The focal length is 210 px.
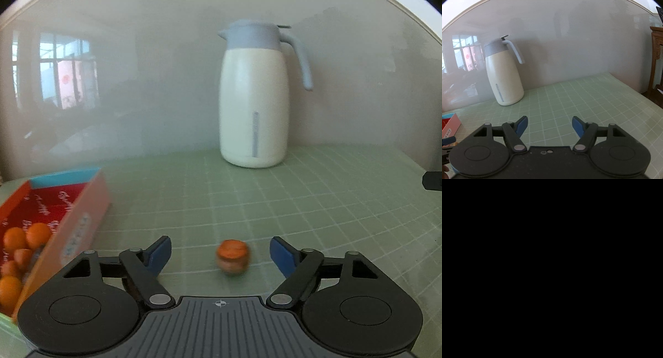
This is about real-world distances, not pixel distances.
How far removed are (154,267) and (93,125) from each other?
454 mm

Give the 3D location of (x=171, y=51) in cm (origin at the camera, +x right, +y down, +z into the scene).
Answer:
(-10.5, -29.6, 35.6)

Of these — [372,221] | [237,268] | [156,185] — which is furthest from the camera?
[156,185]

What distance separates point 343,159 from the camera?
40.3 centimetres

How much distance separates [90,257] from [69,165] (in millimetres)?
511

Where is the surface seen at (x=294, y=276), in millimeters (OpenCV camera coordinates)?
(29, 35, 75)

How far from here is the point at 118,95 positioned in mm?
387

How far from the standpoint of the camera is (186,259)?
0.655 feet

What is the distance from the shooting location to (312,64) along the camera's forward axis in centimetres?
39.2

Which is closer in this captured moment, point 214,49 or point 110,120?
point 214,49

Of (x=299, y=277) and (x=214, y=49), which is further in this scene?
(x=214, y=49)

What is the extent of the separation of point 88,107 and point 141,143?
0.17m

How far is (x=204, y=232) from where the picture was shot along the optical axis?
23.3 centimetres

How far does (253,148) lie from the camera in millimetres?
345

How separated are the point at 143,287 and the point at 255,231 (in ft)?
0.59

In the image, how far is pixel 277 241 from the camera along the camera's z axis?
127 mm

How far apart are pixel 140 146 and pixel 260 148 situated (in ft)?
0.91

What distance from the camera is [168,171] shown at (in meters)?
0.37

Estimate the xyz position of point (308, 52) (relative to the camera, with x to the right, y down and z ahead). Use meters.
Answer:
(0.204, -0.325, 0.376)

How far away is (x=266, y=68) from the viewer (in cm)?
28.7

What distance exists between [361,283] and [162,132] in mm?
458

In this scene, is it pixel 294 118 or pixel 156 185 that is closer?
pixel 156 185

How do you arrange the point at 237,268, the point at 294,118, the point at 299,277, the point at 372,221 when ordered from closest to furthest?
the point at 299,277 → the point at 237,268 → the point at 372,221 → the point at 294,118
